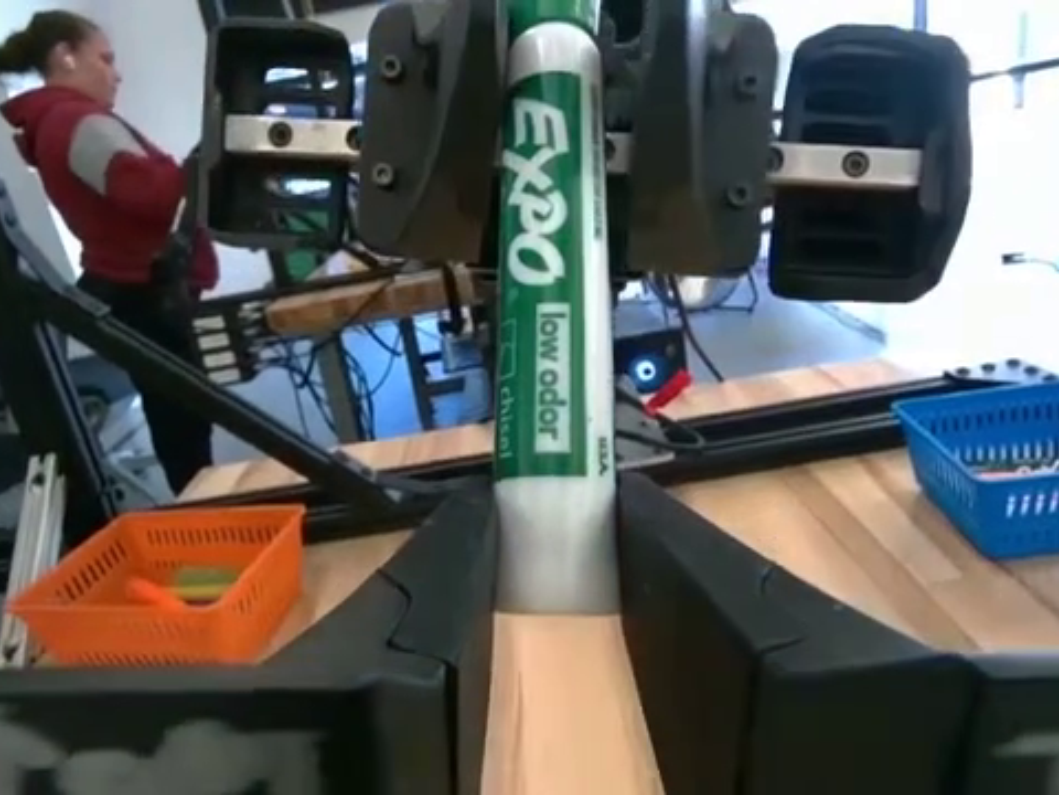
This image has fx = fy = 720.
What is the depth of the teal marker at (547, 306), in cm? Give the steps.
True size ≈ 1.6 cm
Opposite edges: (502, 308), (610, 305)
Size in the image = √((610 - 502)² + (308 - 305)²) = 108 px
Distance from the camera = focal length × true size / size in the image = 720 × 1.6 / 108 = 10.7 cm
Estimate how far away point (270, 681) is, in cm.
3.4
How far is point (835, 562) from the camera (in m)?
0.418
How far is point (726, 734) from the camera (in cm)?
6.7
